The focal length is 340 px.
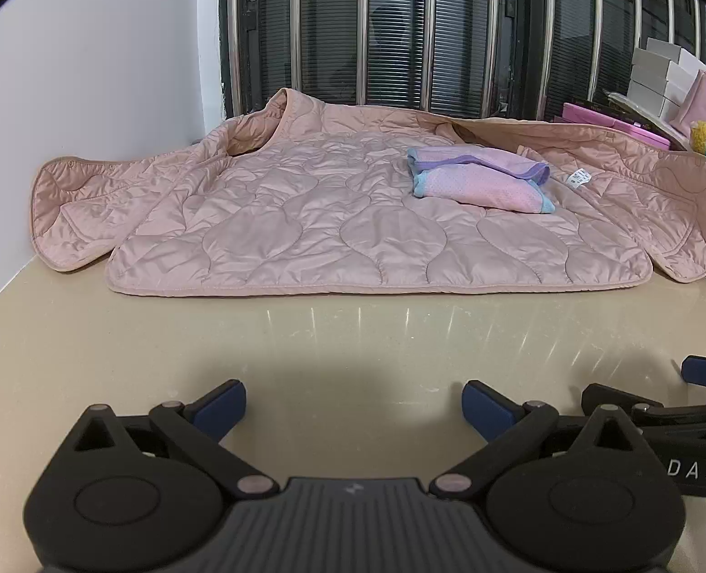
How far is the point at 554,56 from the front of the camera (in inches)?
21.82

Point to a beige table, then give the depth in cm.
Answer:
[356, 338], 18.8 cm

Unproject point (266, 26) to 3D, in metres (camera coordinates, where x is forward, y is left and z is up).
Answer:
(0.584, 0.196, 0.594)

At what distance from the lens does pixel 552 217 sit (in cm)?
31.7

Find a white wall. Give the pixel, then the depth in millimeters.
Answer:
(106, 84), 373 millimeters

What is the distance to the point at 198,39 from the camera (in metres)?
0.614

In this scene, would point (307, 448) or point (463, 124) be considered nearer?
point (307, 448)

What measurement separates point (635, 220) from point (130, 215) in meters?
0.641

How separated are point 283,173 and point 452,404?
338 mm

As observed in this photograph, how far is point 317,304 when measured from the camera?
21.2 centimetres

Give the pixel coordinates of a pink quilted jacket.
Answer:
[338,220]

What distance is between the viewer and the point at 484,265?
0.238m

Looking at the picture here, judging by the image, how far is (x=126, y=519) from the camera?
39 millimetres

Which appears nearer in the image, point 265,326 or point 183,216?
point 265,326

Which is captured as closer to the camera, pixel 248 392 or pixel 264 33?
pixel 248 392

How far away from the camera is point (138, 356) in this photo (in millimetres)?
173

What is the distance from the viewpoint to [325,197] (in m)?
0.337

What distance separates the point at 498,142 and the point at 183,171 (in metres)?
0.516

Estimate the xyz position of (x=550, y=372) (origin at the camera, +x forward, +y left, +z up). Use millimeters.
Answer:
(165, -112, -48)

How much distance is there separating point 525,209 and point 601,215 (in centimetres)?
10.5
